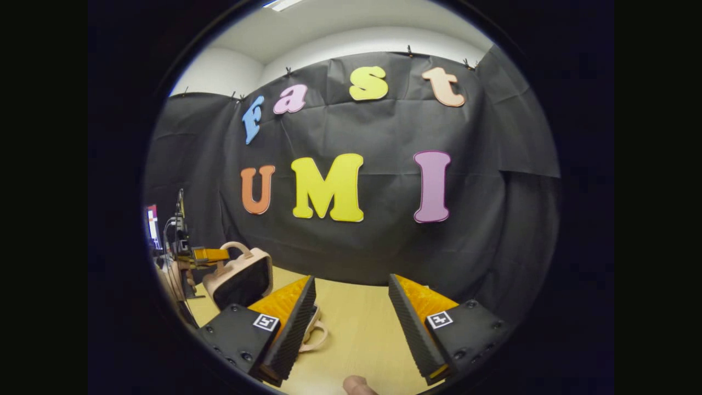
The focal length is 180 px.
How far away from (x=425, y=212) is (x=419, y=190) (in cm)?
10.3

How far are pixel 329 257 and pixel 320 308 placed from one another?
0.30 metres

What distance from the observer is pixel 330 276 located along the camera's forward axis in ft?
2.93

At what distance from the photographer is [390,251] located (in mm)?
775

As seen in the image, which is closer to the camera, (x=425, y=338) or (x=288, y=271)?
(x=425, y=338)

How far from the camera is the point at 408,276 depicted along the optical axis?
77.3 centimetres

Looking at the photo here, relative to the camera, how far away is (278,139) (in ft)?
2.83

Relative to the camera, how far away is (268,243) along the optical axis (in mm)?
999

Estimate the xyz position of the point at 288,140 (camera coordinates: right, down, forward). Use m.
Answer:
(-0.320, -0.439, 0.836)

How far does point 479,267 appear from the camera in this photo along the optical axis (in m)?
0.67

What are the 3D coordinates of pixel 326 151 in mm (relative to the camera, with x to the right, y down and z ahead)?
(-101, -322, 766)

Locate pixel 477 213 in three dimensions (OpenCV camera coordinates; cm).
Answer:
(56.4, 0.0, 64.4)

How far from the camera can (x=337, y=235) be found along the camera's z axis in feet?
2.70

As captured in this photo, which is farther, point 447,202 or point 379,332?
point 447,202

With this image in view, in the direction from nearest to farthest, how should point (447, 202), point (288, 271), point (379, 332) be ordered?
1. point (379, 332)
2. point (447, 202)
3. point (288, 271)

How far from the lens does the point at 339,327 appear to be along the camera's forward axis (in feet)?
1.78

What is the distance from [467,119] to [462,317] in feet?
2.85

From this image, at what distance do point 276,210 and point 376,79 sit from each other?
3.070ft

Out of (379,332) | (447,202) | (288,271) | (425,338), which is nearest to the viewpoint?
(425,338)

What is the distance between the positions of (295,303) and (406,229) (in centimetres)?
68.9

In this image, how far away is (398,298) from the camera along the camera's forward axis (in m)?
0.12

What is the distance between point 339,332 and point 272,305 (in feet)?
1.93

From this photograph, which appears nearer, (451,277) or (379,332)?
(379,332)
